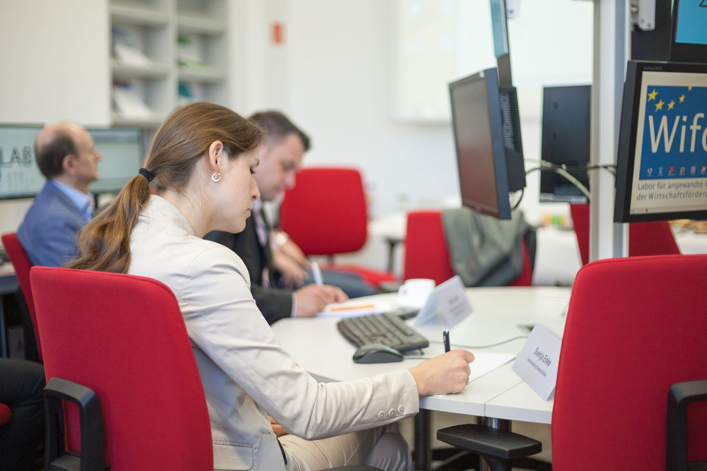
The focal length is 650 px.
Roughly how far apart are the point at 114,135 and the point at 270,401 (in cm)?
271

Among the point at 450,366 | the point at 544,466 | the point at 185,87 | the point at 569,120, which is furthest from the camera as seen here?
the point at 185,87

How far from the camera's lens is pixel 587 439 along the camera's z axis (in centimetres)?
104

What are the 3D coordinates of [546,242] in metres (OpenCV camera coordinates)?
(1.03, 0.04, 3.44)

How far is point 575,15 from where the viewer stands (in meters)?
3.85

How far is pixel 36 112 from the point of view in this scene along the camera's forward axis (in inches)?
130

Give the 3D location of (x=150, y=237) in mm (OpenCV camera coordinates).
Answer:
(-350, 3, 1115)

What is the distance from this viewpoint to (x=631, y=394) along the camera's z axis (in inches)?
40.1

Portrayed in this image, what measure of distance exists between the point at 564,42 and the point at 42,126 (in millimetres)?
2973

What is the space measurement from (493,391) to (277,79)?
4.14 m

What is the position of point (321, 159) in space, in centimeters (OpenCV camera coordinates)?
(-26, -61, 516)

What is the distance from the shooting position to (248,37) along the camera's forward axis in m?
4.90

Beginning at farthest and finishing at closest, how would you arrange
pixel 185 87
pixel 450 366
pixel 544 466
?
pixel 185 87
pixel 544 466
pixel 450 366

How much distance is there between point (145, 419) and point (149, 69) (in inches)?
146

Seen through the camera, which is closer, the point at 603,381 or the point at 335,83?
the point at 603,381

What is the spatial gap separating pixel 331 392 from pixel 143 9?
408cm

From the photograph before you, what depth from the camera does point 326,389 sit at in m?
1.11

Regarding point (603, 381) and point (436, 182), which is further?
point (436, 182)

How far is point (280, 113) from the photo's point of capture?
254 cm

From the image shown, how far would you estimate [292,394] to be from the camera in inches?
41.5

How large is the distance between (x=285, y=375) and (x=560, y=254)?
2627 millimetres

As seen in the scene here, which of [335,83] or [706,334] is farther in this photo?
[335,83]

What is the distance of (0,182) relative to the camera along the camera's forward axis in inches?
109
